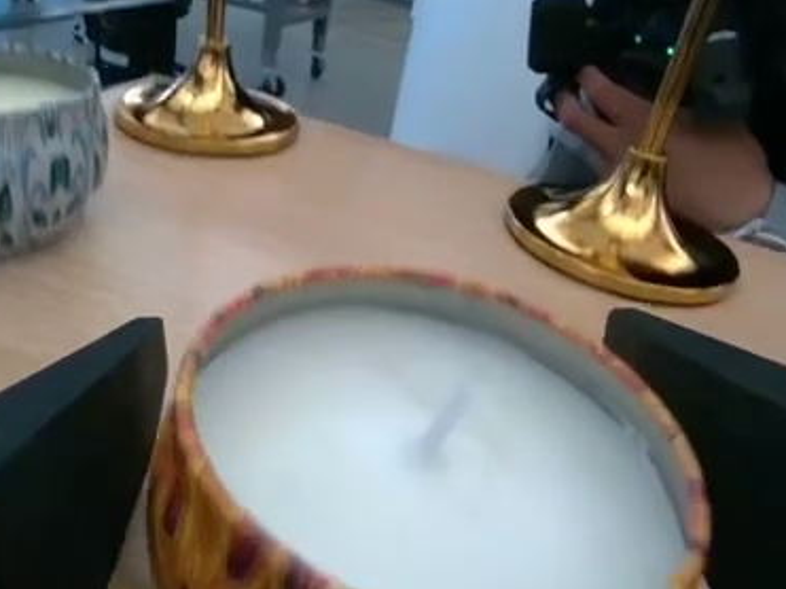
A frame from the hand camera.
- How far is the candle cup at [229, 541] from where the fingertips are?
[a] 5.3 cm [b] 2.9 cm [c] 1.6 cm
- [a]
